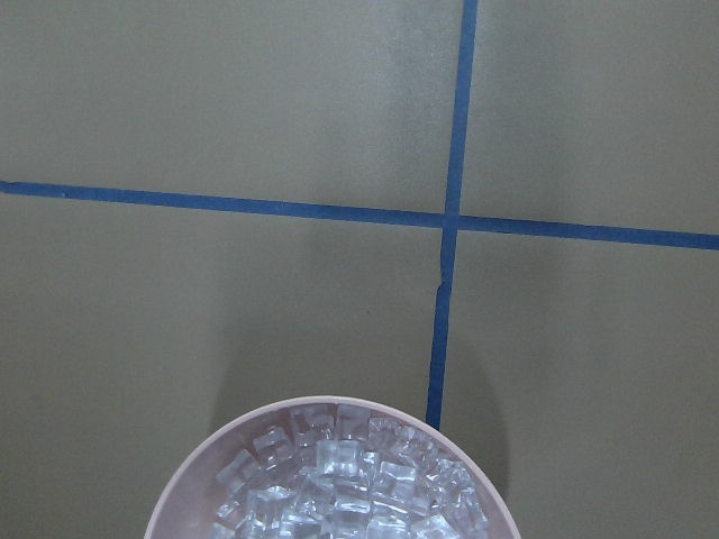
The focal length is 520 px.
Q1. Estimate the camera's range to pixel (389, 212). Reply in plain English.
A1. Estimated at 36.8 centimetres.

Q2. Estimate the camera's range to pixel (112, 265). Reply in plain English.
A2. Estimated at 38.5 centimetres.

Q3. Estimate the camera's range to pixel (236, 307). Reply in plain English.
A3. Estimated at 37.4 centimetres.

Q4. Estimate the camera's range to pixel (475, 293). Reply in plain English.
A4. Estimated at 35.8 centimetres.

